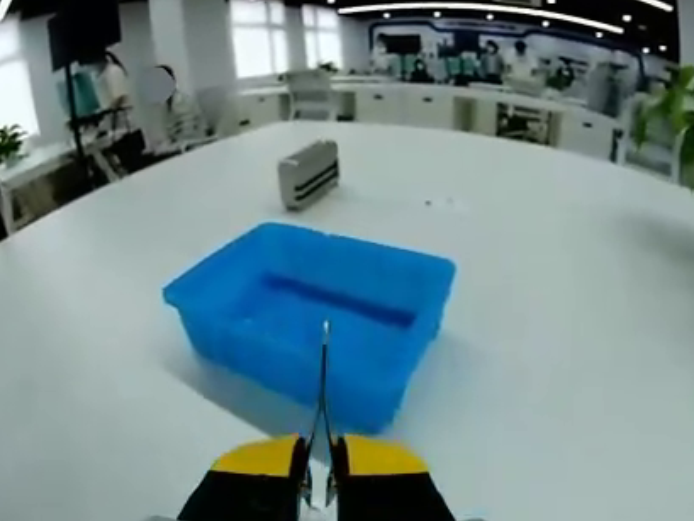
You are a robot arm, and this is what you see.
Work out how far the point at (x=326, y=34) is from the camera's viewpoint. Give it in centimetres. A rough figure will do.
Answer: Looks like 545 centimetres.
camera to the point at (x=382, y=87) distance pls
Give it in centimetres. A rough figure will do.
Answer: Roughly 249 centimetres from the viewpoint.
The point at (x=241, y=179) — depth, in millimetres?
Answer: It's roughly 593 millimetres from the lens.
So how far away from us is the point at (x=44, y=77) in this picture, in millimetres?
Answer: Maybe 2626 millimetres.
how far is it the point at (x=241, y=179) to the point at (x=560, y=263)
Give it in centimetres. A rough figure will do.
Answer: Roughly 51 centimetres.
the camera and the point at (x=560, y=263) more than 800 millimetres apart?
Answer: no
